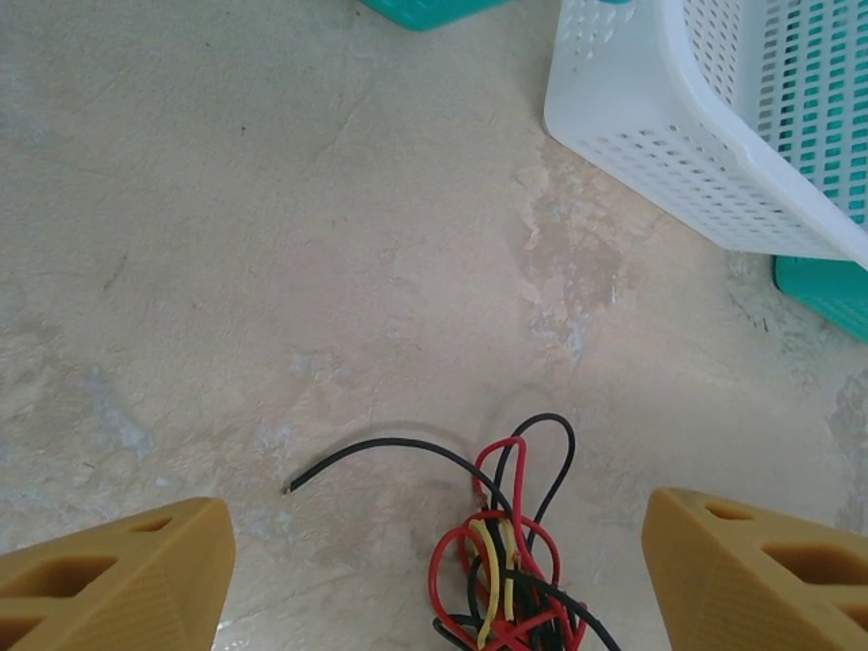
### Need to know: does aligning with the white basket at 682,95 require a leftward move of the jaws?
no

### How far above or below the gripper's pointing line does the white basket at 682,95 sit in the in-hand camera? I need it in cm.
up 6.2 cm

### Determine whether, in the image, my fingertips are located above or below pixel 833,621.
above

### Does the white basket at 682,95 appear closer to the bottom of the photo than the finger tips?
no

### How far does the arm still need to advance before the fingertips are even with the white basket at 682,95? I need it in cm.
13.9 cm

